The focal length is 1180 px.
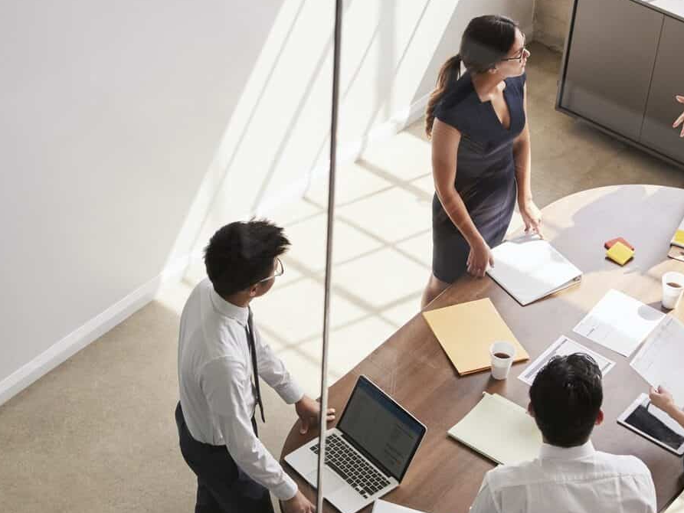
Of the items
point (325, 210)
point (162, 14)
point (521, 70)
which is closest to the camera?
point (325, 210)

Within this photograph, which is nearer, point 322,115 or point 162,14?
point 322,115

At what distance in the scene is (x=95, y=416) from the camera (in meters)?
2.50

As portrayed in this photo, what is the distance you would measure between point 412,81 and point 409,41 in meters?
0.08

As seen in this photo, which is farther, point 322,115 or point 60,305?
point 60,305

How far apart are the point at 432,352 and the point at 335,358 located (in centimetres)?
107

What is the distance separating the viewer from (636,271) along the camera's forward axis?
11.7 feet

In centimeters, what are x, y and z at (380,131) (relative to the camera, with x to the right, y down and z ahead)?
(8, -25, 235)

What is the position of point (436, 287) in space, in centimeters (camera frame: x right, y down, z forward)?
(24, 8, 303)

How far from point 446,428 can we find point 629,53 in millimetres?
2377

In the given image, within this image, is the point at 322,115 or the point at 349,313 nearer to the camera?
the point at 322,115

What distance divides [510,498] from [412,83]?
88cm

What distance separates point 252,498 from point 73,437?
452mm

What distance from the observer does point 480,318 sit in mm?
3290

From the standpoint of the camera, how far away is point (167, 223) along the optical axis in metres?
2.30

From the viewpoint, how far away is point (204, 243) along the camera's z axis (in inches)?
85.4

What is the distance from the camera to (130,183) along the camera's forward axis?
2.37 metres

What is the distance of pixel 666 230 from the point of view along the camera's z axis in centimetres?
372

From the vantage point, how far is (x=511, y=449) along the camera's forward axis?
9.91ft

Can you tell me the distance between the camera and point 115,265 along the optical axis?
2.46m

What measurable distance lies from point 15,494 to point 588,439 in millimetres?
1258

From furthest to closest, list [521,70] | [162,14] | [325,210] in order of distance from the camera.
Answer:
1. [521,70]
2. [162,14]
3. [325,210]

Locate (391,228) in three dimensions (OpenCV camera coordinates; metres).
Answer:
(0.10, -0.06, 2.48)
